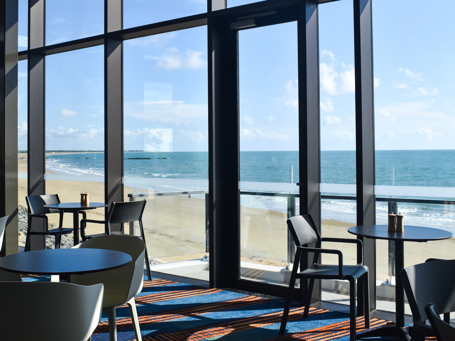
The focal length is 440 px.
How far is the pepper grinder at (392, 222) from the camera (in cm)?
320.1
